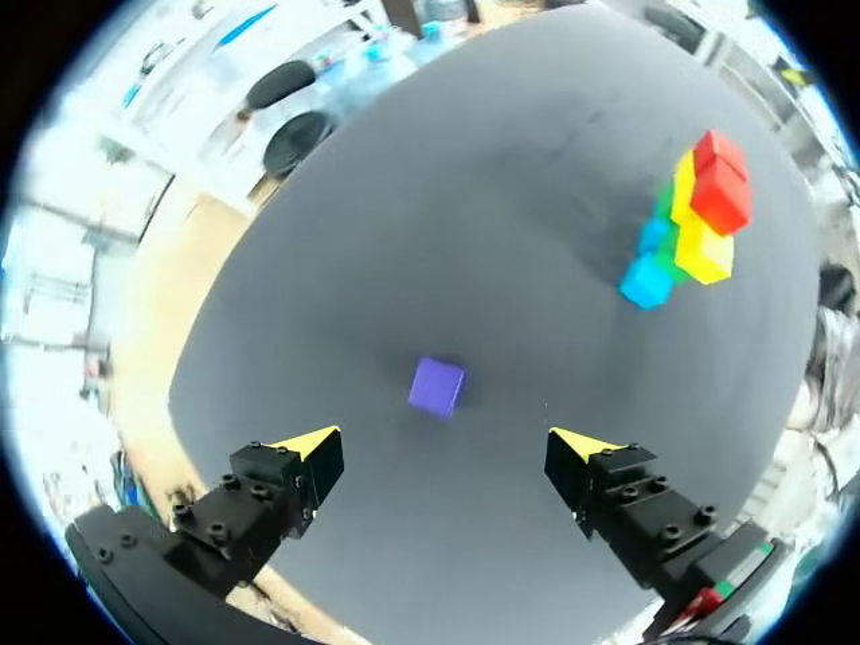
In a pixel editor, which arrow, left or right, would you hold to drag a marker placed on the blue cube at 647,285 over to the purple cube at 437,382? Left.
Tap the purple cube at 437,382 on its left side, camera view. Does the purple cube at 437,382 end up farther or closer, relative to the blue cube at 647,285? Closer.
